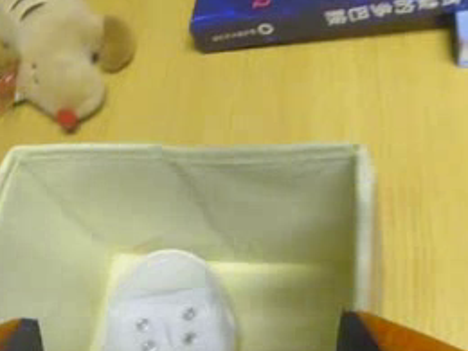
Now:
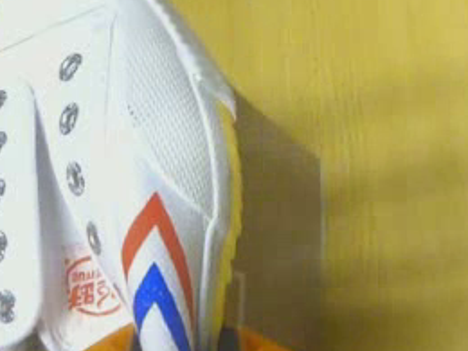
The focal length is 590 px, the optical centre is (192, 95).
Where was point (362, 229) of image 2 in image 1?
out of view
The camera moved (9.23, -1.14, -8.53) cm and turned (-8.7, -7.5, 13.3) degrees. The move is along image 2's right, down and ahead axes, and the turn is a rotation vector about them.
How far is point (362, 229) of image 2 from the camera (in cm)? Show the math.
In image 1: out of view, so can't triangulate
Estimated depth: about 40.8 cm
